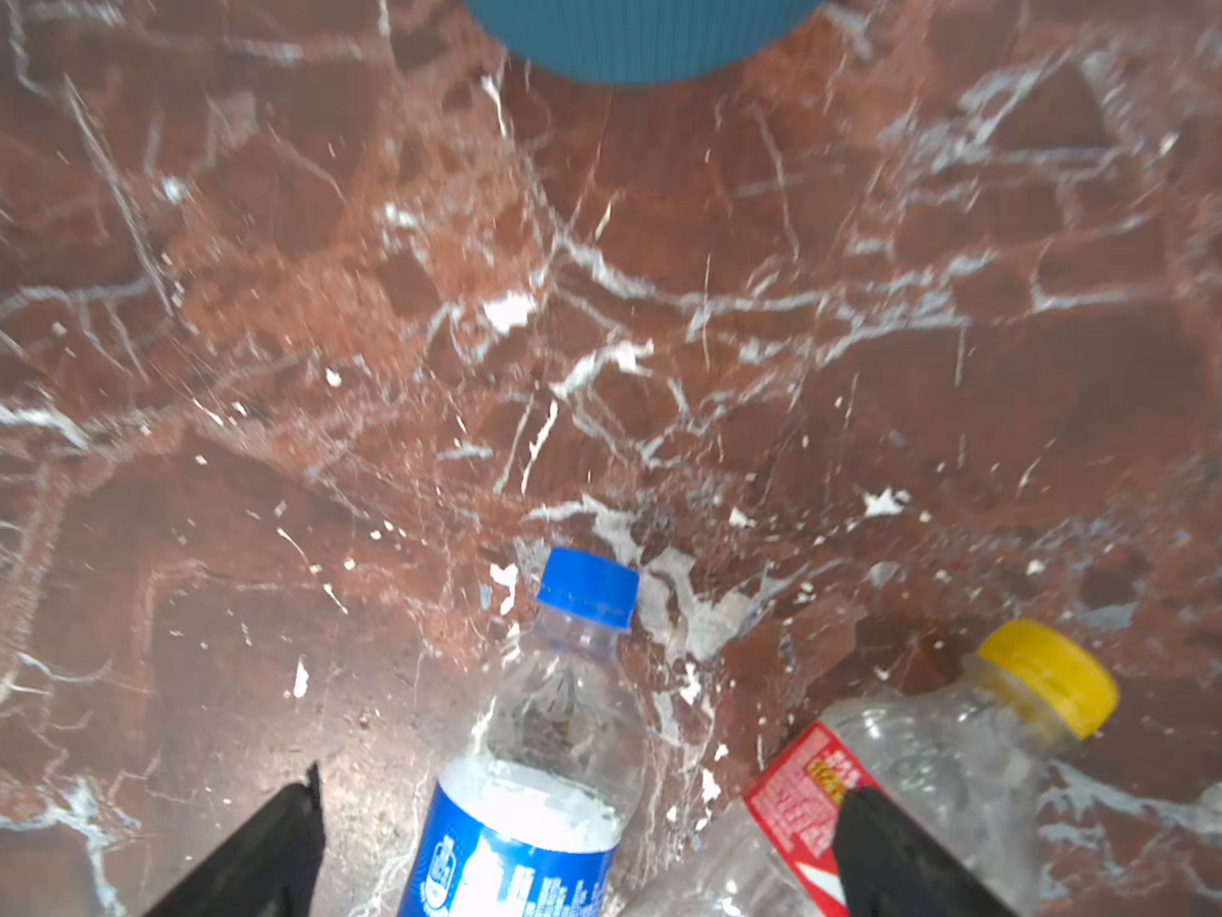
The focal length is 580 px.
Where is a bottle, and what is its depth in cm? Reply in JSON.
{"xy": [533, 807], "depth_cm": 15.5}
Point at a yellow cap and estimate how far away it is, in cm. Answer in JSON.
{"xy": [1026, 648], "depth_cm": 15.8}
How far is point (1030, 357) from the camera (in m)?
0.206
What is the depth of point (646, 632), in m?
0.208
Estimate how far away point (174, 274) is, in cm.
25.8
